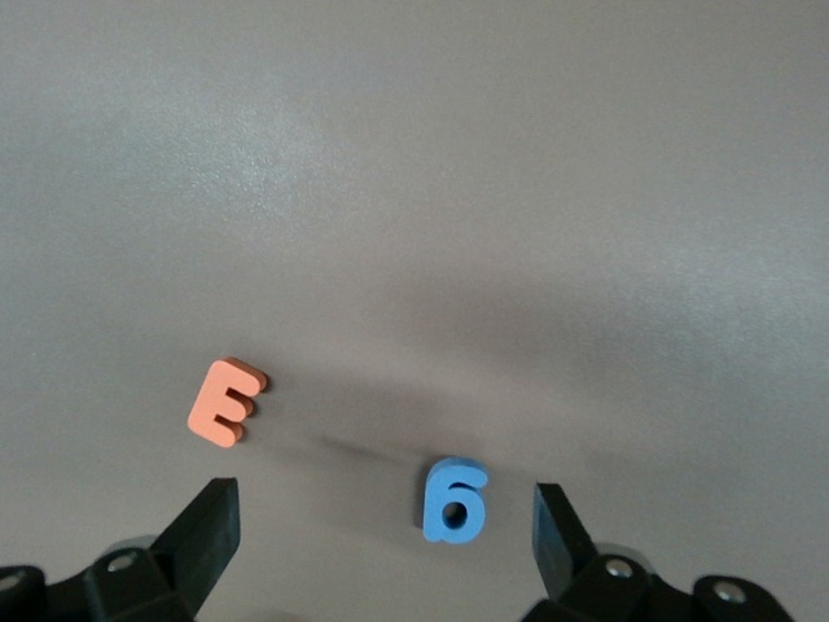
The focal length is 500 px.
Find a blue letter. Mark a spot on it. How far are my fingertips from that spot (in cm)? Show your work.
Where the fingertips would meet: at (387, 506), depth ≈ 16.4 cm
Blue letter: at (454, 504), depth ≈ 20.1 cm
Forward = object depth − fingertip depth = 20.1 − 16.4 = 3.7 cm
Right of the fingertips ≈ 2.5 cm
Down from the fingertips ≈ 1.3 cm
Total distance = √(forward² + right² + down²) = √(3.7² + 2.5² + 1.3²) = 4.7 cm
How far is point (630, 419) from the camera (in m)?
0.194
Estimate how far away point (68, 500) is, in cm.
20.7
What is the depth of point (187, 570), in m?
0.118
